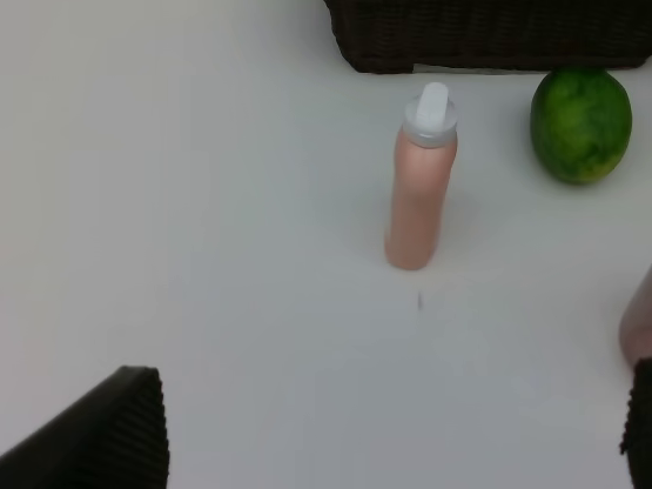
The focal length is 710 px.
In the gripper's forward direction, the gap from the tips to the green fruit measures 13 in.
The side-to-side move that centers the gripper on the pink bottle is 1 in to the right.
The pink bottle lies ahead of the gripper tips, along the gripper axis, by 9 in.
Aligning the TCP with the green fruit requires a shift to the right.
